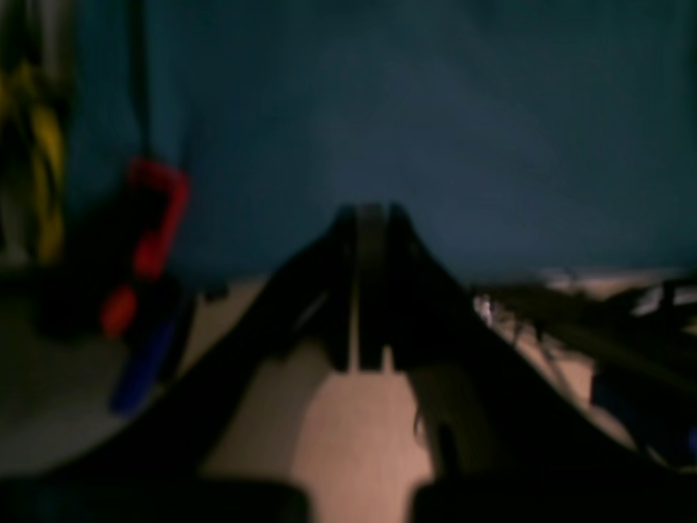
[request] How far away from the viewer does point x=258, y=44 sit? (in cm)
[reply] 21.5 cm.
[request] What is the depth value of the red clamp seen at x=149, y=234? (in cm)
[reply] It's about 21.1 cm away.
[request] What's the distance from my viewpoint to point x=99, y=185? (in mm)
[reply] Estimated at 213 mm.
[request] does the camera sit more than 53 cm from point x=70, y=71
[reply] No.
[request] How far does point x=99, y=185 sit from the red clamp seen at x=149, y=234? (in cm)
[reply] ~3.7 cm
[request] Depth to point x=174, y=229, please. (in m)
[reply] I'd say 0.222 m.
